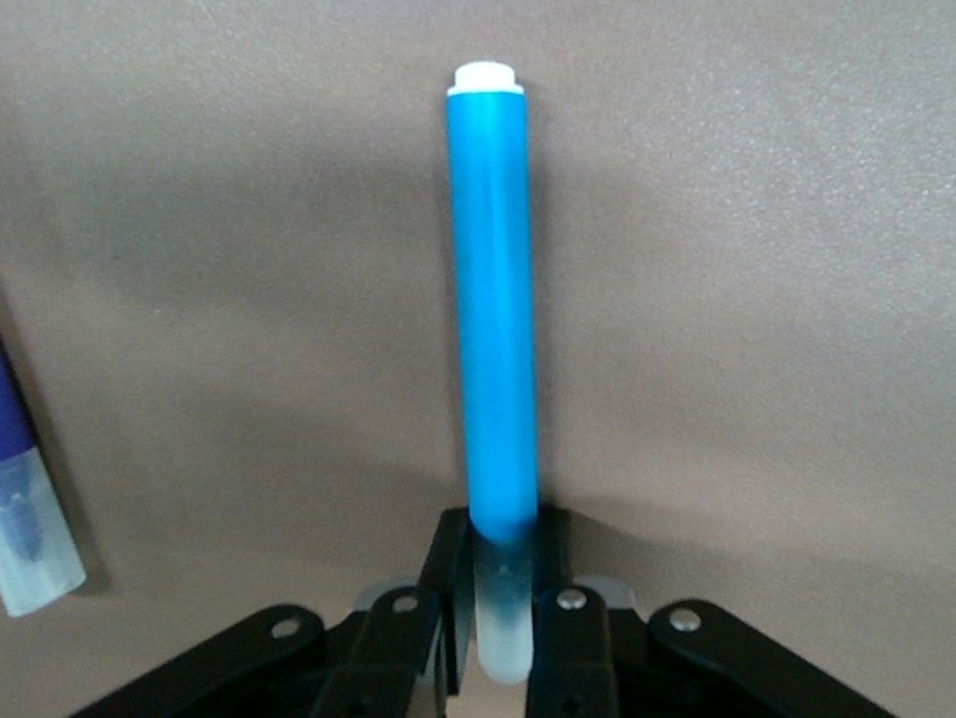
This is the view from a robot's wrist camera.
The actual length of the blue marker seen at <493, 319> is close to 97 millimeters.
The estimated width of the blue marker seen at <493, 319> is 15 millimeters.
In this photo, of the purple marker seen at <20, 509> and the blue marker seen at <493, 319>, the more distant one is the purple marker.
